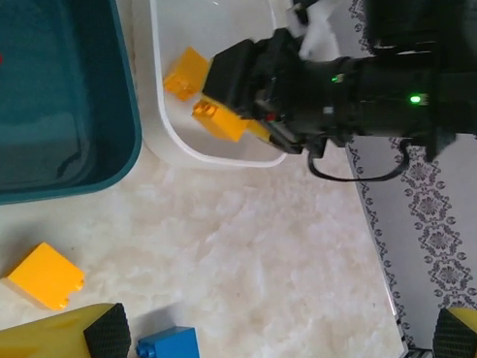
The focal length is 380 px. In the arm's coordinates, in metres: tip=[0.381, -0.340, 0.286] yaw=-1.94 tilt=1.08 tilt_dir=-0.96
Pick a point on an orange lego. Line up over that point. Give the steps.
Orange lego: at (45, 276)
Going straight down, the gripper lands at: (10, 327)
Gap right in the picture ≈ 0.007 m
Gap up in the picture ≈ 0.033 m
Picture right, in the arm's axes = (cos(yaw), sin(yaw)) = (cos(-1.94), sin(-1.94)) = (-0.361, -0.933)
Picture up, in the arm's axes = (-sin(yaw), cos(yaw)) = (0.933, -0.361)
Move = gap right * picture right + gap up * picture up = 0.007 * (-0.361, -0.933) + 0.033 * (0.933, -0.361) = (0.028, -0.018) m
Target = tip + move = (0.381, -0.340) + (0.028, -0.018) = (0.409, -0.358) m
Distance to move = sqrt(0.028^2 + (-0.018)^2) = 0.033 m
Lined up already (within 0.02 m)? 0.033 >= 0.02, so no
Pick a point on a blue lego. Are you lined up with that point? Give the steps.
Blue lego: at (167, 352)
Going straight down, the gripper lands at: (10, 327)
Gap right in the picture ≈ 0.107 m
Gap up in the picture ≈ -0.019 m
Picture right, in the arm's axes = (cos(yaw), sin(yaw)) = (cos(-1.94), sin(-1.94)) = (-0.361, -0.933)
Picture up, in the arm's axes = (-sin(yaw), cos(yaw)) = (0.933, -0.361)
Move = gap right * picture right + gap up * picture up = 0.107 * (-0.361, -0.933) + (-0.019) * (0.933, -0.361) = (-0.056, -0.093) m
Target = tip + move = (0.381, -0.340) + (-0.056, -0.093) = (0.325, -0.433) m
Distance to move = sqrt((-0.056)^2 + (-0.093)^2) = 0.109 m
Lined up (within 0.02 m)? 0.109 >= 0.02, so no
